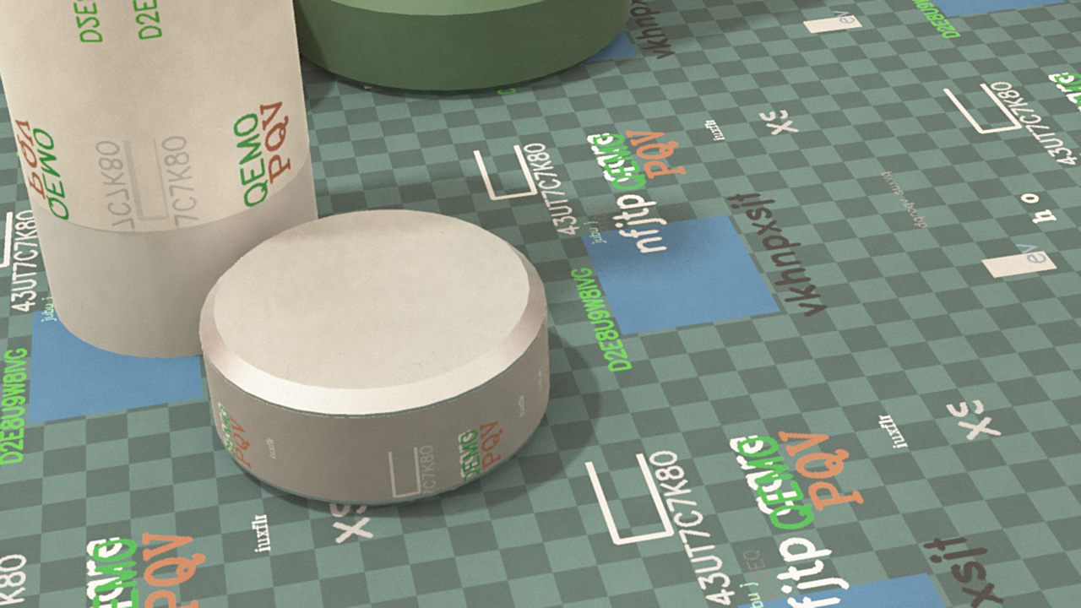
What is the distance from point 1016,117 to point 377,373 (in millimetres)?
257

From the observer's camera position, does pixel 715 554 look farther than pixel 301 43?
No

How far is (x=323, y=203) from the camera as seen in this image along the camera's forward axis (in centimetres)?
54.2

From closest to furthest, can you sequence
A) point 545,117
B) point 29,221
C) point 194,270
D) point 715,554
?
1. point 715,554
2. point 194,270
3. point 29,221
4. point 545,117

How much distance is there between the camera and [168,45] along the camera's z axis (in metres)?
0.430

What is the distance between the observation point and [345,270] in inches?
17.68

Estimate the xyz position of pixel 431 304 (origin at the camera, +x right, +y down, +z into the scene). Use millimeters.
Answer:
(-26, 0, 436)

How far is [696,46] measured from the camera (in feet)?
2.033

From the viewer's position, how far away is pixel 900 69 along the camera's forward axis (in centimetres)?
60.1

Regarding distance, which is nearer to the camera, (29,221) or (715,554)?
(715,554)

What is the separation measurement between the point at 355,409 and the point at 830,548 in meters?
0.113

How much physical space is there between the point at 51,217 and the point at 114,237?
0.80 inches

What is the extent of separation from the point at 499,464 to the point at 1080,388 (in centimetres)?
15.0

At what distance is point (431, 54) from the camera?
58.4cm

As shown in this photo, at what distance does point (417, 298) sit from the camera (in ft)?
1.438

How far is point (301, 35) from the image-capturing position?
60.9 cm

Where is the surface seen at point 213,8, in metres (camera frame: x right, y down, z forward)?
(-0.078, -0.071, 0.432)

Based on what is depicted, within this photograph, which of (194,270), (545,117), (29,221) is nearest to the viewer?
(194,270)

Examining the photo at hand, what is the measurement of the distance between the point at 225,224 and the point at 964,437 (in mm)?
194

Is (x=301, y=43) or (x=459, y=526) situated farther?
(x=301, y=43)

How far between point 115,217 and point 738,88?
22.6 centimetres

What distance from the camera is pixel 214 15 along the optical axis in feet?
1.419

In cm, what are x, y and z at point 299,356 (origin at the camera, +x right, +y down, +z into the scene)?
(-5.6, 1.2, 42.0)
